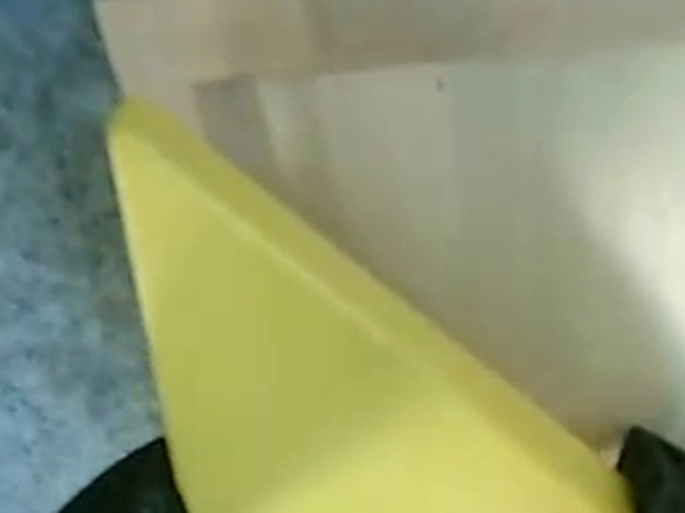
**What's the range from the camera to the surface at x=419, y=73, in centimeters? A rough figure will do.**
10

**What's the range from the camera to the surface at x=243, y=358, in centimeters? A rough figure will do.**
10

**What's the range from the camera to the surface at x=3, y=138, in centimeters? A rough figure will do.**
12

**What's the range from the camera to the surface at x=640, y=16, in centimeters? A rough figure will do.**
9

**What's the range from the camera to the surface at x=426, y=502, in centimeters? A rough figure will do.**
11

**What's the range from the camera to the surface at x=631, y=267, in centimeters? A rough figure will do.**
10

